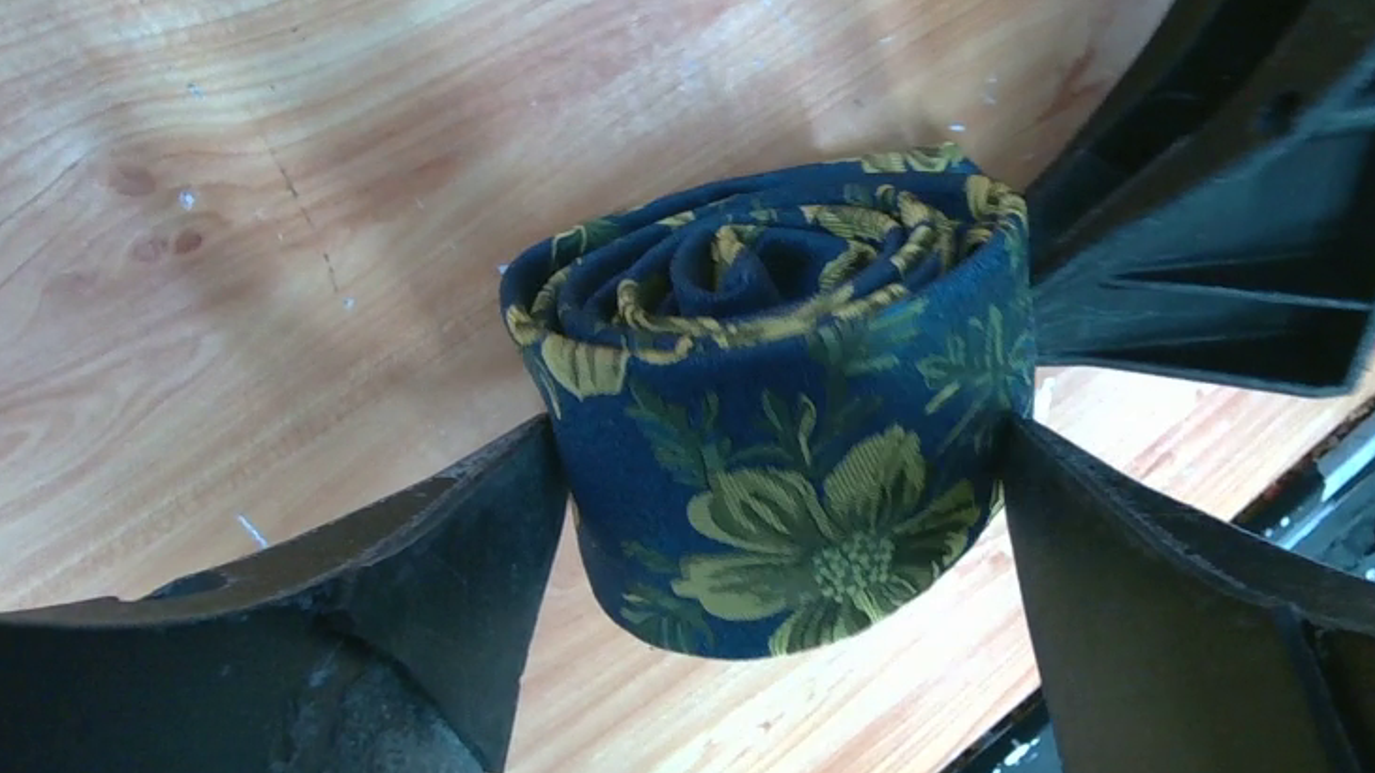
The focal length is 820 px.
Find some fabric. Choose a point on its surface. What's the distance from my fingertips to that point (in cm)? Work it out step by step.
Where the fingertips would meet: at (785, 430), depth ≈ 14.9 cm
Fabric: at (770, 328), depth ≈ 11.4 cm
Ahead = object depth - fingertip depth = 11.4 - 14.9 = -3.5 cm
Right of the fingertips ≈ -0.2 cm
Down from the fingertips ≈ -1.8 cm
Distance = √(ahead² + right² + down²) = √((-3.5)² + (-0.2)² + (-1.8)²) = 3.9 cm
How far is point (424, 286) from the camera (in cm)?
15.0
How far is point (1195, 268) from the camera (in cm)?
16.4
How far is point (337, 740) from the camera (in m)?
0.071
